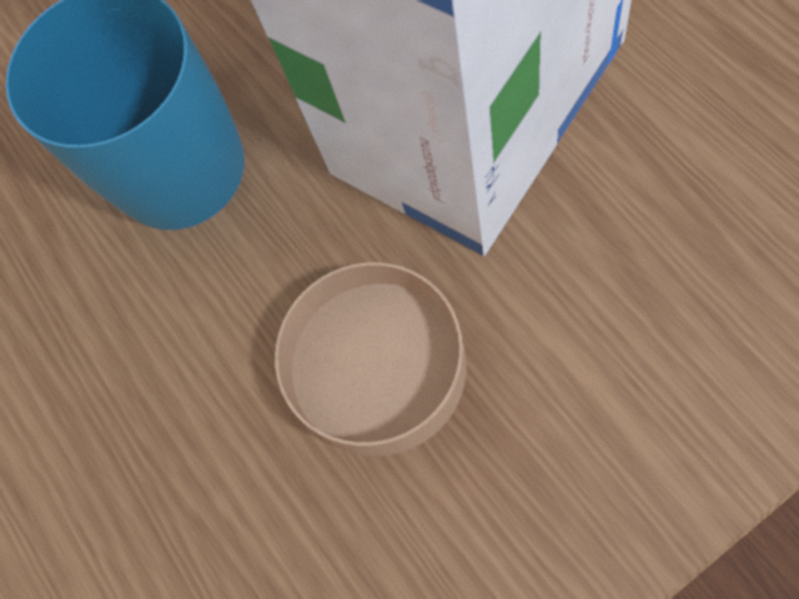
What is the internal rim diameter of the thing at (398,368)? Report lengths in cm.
7.6
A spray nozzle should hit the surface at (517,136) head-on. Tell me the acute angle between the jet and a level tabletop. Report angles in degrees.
0
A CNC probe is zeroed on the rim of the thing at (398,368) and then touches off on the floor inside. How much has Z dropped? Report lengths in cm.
2.3
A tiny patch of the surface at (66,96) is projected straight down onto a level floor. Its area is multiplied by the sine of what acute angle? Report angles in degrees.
2
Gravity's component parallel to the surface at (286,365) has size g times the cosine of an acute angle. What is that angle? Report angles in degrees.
1
